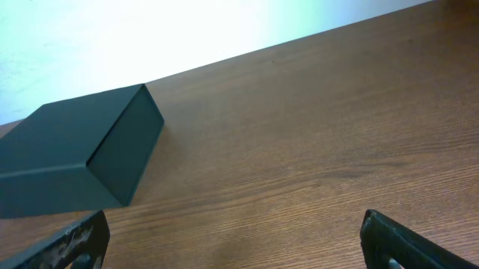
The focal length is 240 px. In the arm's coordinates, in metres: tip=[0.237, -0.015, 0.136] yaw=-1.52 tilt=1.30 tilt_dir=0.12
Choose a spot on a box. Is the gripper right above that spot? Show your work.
Box: pixel (75, 152)
Where the gripper would land: below the image
Error right in the image: about -0.209 m
Error up in the image: about 0.149 m
Image right, in the arm's axes = (cos(yaw), sin(yaw)) = (cos(-1.52), sin(-1.52)) = (0.051, -0.999)
Image up, in the arm's axes = (-sin(yaw), cos(yaw)) = (0.999, 0.051)
Move = error right * image right + error up * image up = -0.209 * (0.051, -0.999) + 0.149 * (0.999, 0.051) = (0.138, 0.216) m
New position = tip + move = (0.237, -0.015) + (0.138, 0.216) = (0.375, 0.201) m
Length of the move = sqrt(0.138^2 + 0.216^2) = 0.256 m
Lined up (within 0.02 m)? 0.256 >= 0.02, so no
